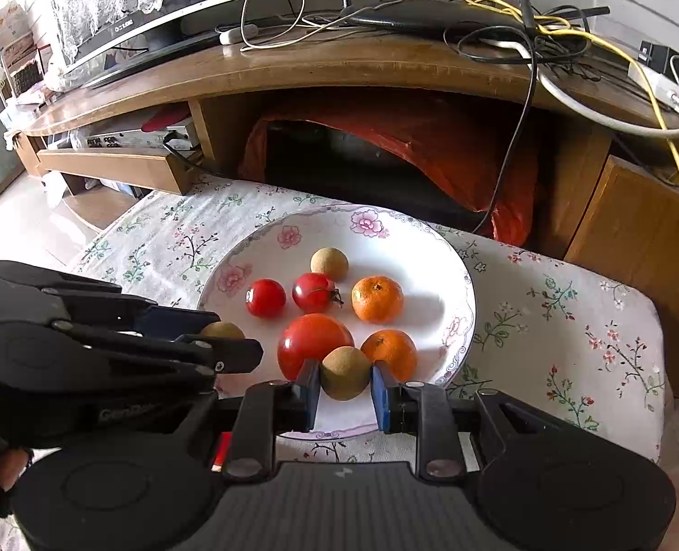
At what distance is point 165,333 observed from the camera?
170 mm

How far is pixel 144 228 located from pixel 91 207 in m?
0.544

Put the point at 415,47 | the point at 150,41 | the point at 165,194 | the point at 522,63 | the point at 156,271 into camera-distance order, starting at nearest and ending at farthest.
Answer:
the point at 522,63 → the point at 415,47 → the point at 156,271 → the point at 165,194 → the point at 150,41

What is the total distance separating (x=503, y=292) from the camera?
0.757ft

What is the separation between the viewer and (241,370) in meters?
0.155

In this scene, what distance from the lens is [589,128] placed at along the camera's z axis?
0.758ft

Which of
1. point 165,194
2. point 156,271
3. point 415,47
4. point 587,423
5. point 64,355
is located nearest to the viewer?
point 64,355

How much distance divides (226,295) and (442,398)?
0.188m

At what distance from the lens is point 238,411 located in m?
0.084

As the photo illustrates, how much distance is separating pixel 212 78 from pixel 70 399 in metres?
0.300

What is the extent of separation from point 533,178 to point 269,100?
347mm

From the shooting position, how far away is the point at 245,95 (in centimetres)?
37.1

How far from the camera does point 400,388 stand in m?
0.102

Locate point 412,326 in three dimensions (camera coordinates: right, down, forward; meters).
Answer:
(0.047, 0.033, 0.216)

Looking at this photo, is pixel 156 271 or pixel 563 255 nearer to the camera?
pixel 156 271

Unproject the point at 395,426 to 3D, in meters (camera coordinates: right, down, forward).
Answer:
(0.017, 0.045, 0.094)

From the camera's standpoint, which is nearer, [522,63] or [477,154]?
[522,63]

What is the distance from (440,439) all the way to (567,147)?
0.379 m

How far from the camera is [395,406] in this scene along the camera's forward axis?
9.5 cm

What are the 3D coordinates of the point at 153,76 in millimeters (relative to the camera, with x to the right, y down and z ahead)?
(-262, -286, 367)

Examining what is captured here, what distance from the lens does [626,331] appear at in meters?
0.186

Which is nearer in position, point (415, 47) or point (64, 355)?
point (64, 355)

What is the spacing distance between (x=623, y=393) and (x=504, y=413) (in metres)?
0.173
